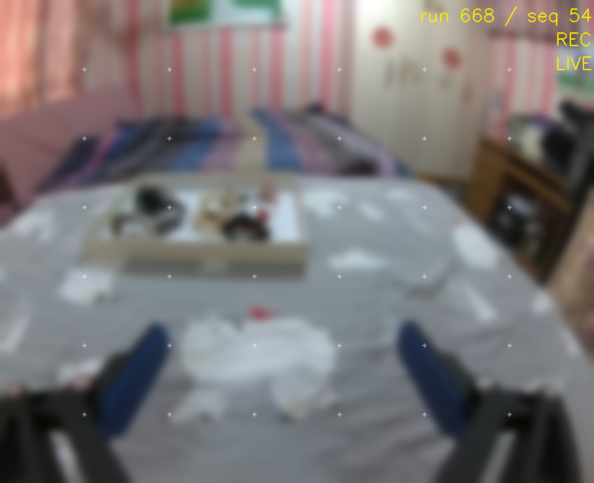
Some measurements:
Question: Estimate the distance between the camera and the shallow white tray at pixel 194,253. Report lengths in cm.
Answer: 34

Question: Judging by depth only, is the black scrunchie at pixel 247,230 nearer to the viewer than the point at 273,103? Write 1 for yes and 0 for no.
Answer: 1

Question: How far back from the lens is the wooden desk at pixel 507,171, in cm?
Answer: 173

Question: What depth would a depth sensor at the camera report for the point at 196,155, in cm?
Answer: 140

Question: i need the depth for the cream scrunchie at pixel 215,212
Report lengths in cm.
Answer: 44

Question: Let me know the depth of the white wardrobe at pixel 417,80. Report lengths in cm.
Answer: 216

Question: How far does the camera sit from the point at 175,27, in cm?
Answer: 208

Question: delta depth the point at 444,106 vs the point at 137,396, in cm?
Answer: 225

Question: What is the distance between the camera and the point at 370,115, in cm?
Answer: 234

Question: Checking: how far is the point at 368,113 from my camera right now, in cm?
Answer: 233

